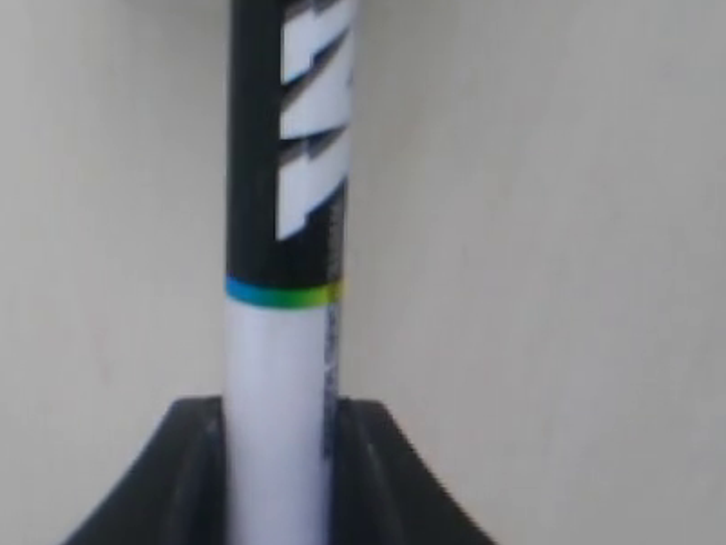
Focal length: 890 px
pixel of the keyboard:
Keyboard not found.
